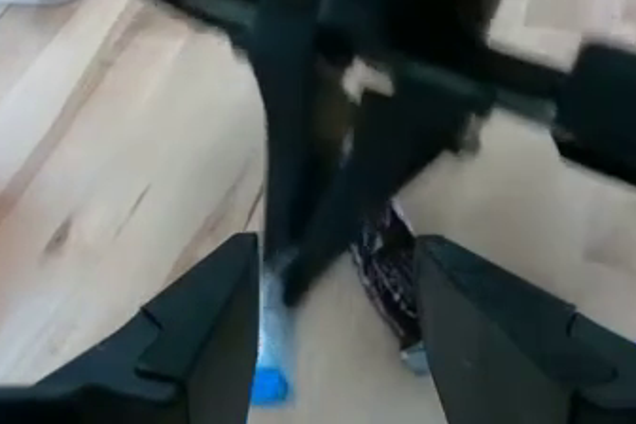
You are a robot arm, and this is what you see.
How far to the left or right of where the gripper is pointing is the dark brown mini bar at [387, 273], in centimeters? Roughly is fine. My estimate is 3 cm to the right.
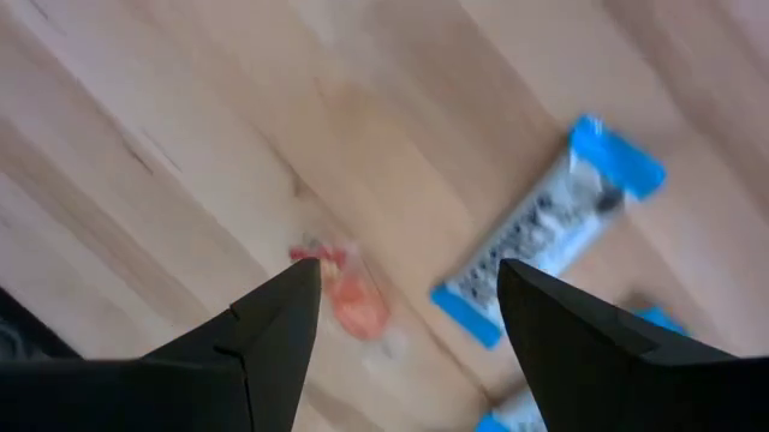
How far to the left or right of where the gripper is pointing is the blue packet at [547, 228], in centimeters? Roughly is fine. My estimate is 5 cm to the right.
